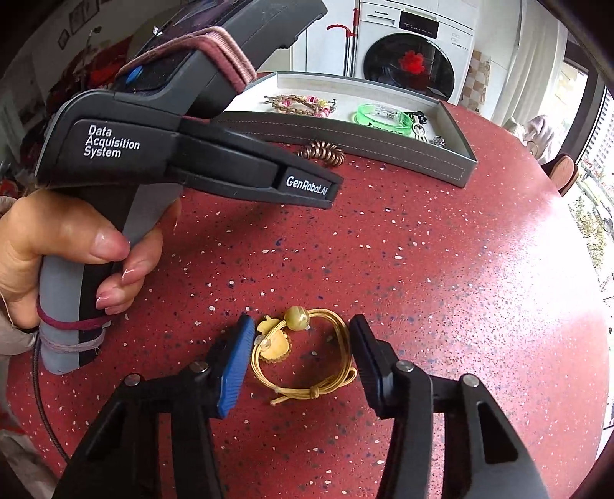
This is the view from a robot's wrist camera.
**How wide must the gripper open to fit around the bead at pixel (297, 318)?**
Maybe 1.3 cm.

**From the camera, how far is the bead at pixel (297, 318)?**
It's 11.9 cm away.

